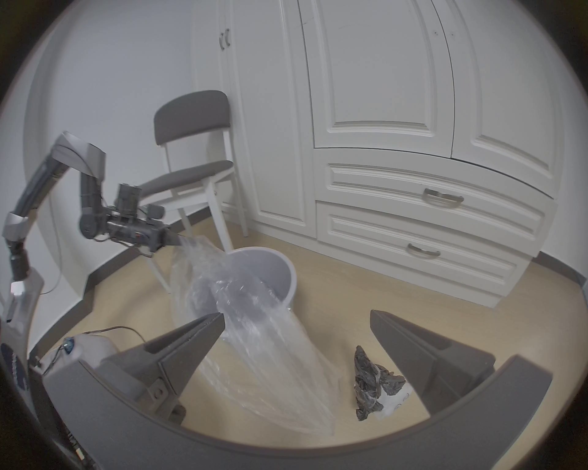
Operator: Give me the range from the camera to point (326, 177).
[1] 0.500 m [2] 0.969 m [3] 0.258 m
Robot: 1
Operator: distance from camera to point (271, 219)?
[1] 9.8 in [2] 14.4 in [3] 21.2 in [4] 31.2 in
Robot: 4
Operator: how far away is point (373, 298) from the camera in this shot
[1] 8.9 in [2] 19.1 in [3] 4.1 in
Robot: 2
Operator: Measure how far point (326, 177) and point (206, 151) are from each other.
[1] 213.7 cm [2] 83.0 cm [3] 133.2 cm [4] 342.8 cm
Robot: 2
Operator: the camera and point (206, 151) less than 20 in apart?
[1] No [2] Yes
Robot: 1
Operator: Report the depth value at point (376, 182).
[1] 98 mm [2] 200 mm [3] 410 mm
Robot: 3
